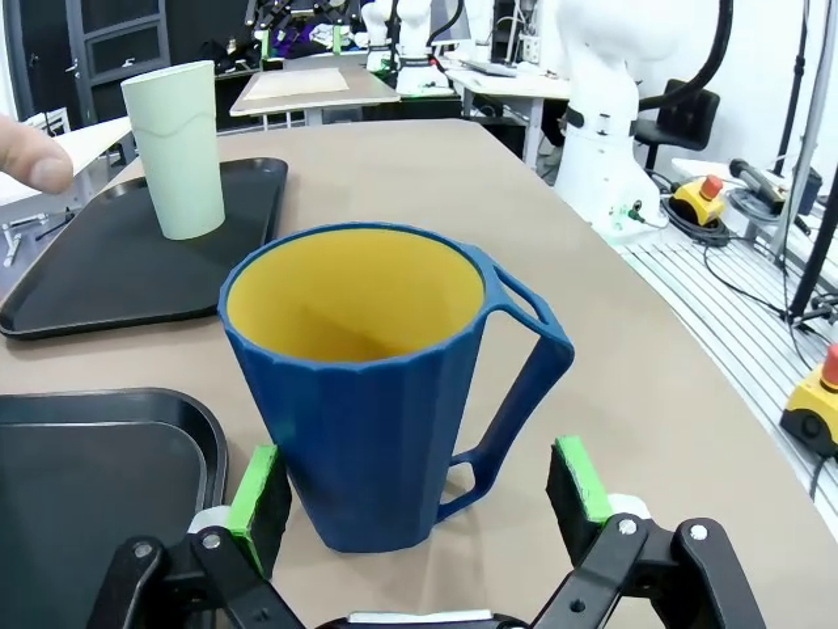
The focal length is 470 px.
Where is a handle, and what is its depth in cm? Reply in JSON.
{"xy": [551, 357], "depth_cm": 14.8}
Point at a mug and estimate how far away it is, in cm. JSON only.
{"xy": [356, 320], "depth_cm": 18.0}
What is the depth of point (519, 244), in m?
0.40
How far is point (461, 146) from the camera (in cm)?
64.4
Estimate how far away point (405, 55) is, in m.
1.55
